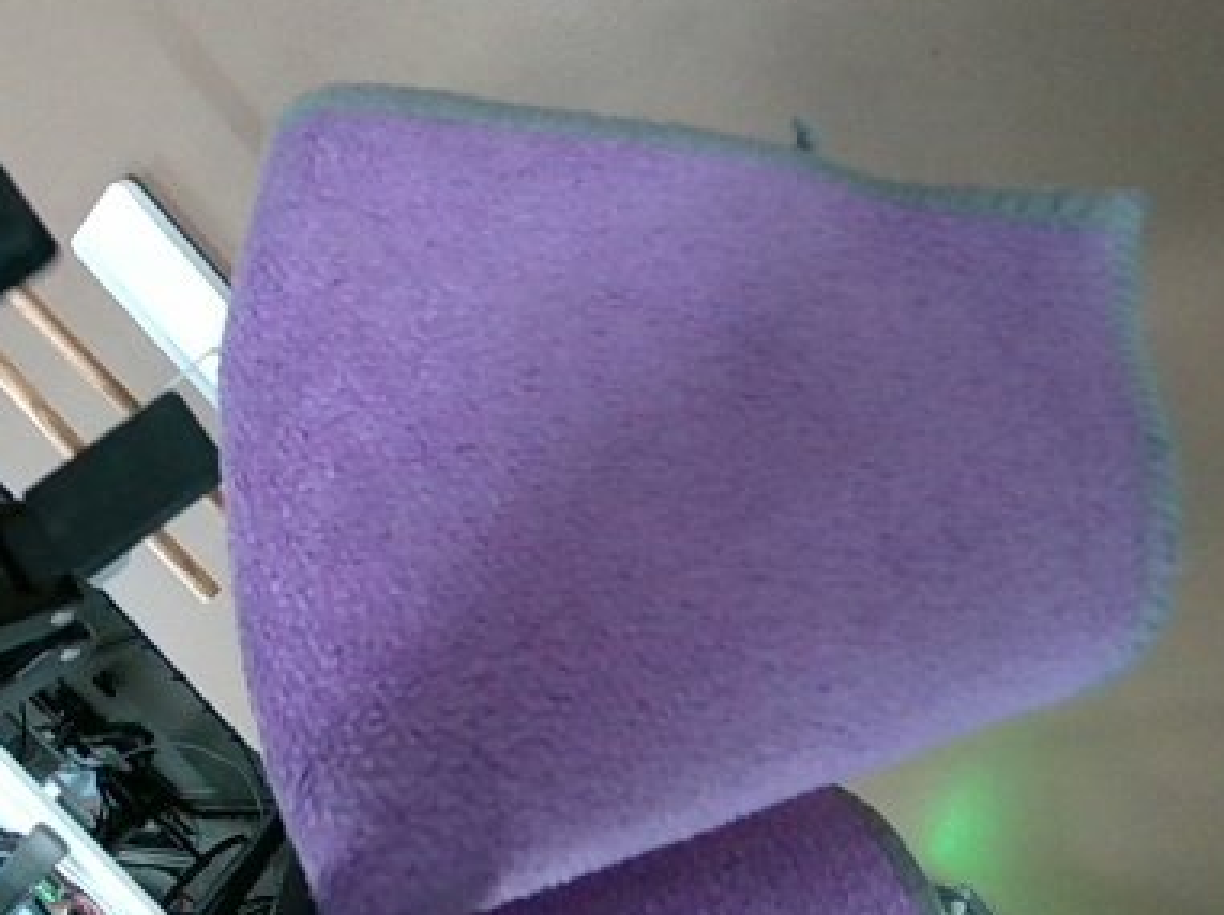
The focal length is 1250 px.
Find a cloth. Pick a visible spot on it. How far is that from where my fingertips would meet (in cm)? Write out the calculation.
Where the fingertips would meet: at (362, 897), depth ~ 16.4 cm
Cloth: at (660, 537), depth ~ 15.5 cm
Ahead = object depth - fingertip depth = 15.5 - 16.4 = -0.9 cm
Right of the fingertips ~ 3.8 cm
Down from the fingertips ~ -4.8 cm
Total distance = sqrt(ahead**2 + right**2 + down**2) = sqrt((-0.9)**2 + 3.8**2 + (-4.8)**2) = 6.2 cm
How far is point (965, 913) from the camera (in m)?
0.758
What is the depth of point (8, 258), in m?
0.283
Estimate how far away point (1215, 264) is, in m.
0.431
